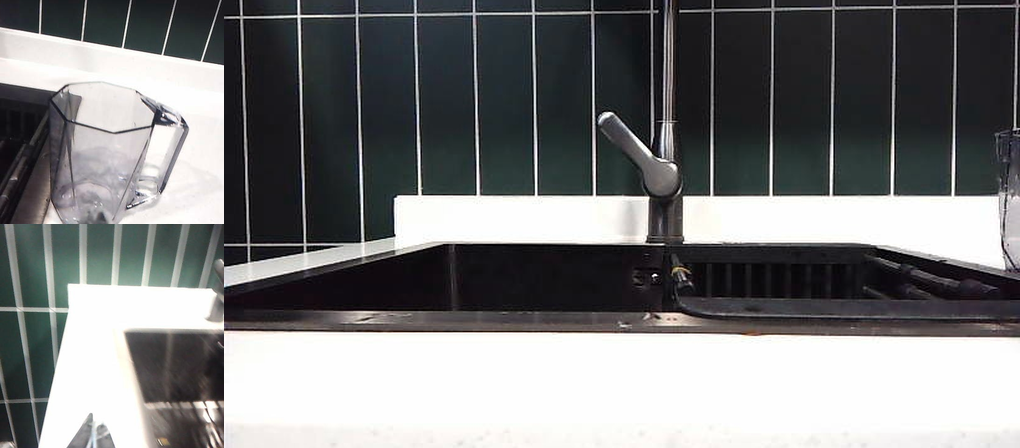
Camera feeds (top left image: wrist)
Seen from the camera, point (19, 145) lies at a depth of 41 cm.
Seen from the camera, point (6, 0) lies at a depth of 49 cm.
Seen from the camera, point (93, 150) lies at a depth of 18 cm.
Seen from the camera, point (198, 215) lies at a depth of 26 cm.
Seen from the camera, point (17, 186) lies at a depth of 26 cm.
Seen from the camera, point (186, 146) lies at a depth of 36 cm.
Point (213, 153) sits 36 cm from the camera.
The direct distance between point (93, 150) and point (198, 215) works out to 14 cm.
